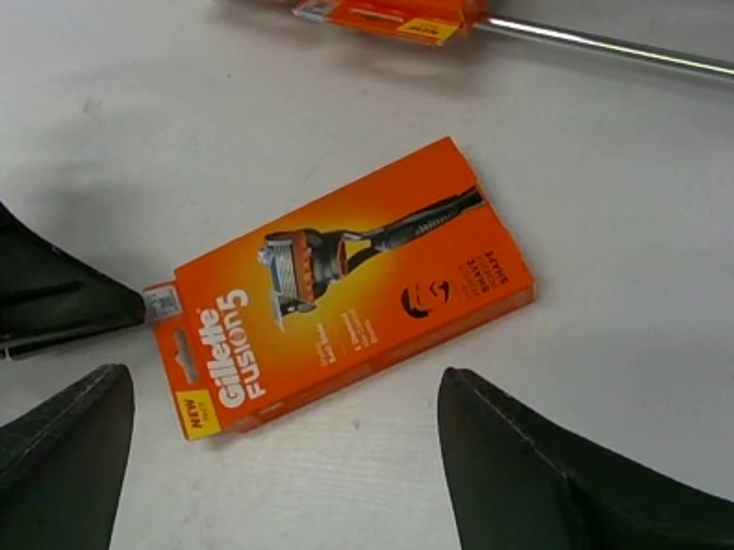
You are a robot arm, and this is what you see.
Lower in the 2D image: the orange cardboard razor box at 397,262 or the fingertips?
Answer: In the 2D image, the fingertips appear lower than the orange cardboard razor box at 397,262.
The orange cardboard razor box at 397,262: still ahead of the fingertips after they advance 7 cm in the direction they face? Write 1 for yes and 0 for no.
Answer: 1
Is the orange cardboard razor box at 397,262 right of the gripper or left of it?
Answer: My answer: right.
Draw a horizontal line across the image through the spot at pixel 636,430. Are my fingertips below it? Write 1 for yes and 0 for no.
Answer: 0.
